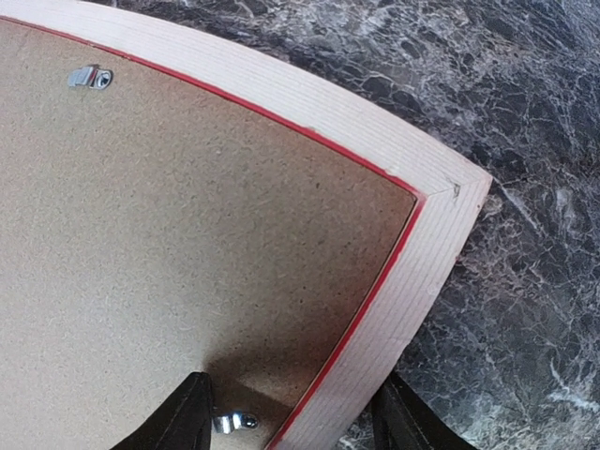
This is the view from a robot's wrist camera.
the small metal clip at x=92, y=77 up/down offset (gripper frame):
Up by 10 centimeters
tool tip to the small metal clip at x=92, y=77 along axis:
6 centimeters
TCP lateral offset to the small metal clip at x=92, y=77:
Left by 8 centimeters
